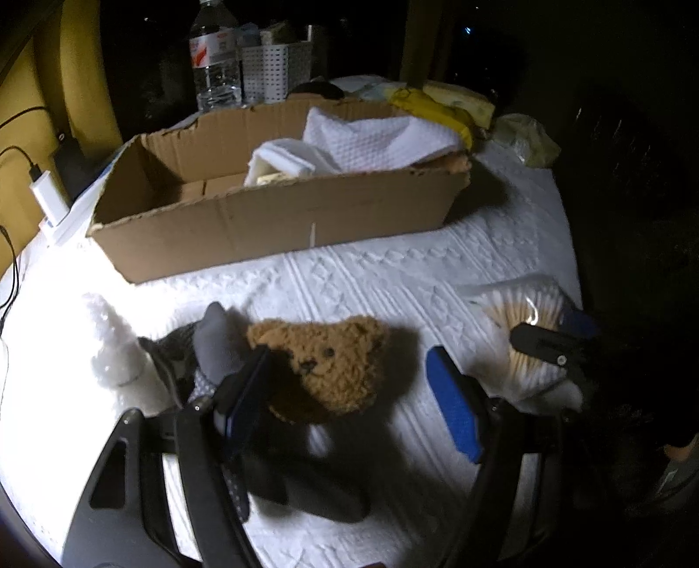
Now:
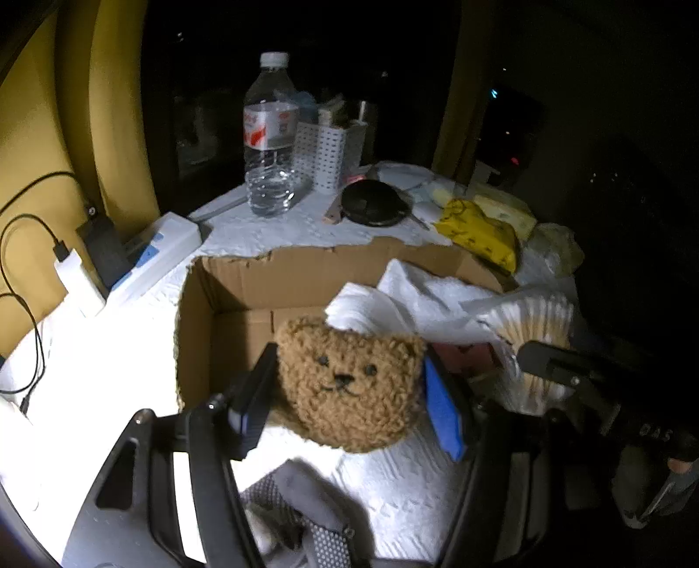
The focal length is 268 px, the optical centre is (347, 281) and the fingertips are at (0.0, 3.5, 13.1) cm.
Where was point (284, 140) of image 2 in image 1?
[225, 56]
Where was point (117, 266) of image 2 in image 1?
[81, 178]
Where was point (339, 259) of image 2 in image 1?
[260, 118]
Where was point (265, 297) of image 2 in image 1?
[199, 170]
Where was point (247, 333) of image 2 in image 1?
[180, 199]
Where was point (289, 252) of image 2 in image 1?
[213, 116]
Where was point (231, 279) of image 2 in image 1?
[167, 154]
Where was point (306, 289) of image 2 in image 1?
[234, 155]
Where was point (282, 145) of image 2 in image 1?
[223, 60]
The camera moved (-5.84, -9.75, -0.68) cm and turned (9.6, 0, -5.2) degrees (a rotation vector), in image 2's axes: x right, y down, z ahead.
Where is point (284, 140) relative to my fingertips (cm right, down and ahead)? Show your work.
Match in image 1: (225, 56)
Lens distortion: too large to triangulate
Depth by eye ≈ 28.0 cm
Right of the camera ≈ -7.5 cm
Down from the camera ≈ -16.7 cm
Offset = (right, down, depth) - fingertips = (-7.5, -16.7, 28.0) - (0.0, 3.5, 13.1) = (-7.5, -20.2, 14.9) cm
Would the fingertips close on that exact spot? no
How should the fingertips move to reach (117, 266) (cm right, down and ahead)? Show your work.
Match in image 1: (81, 178)
Lens distortion: too large to triangulate
Depth by eye ≈ 19.3 cm
Right of the camera ≈ -22.9 cm
Down from the camera ≈ -1.5 cm
Offset = (right, down, depth) - fingertips = (-22.9, -1.5, 19.3) - (0.0, 3.5, 13.1) = (-22.9, -5.0, 6.2) cm
Would the fingertips close on that exact spot? no
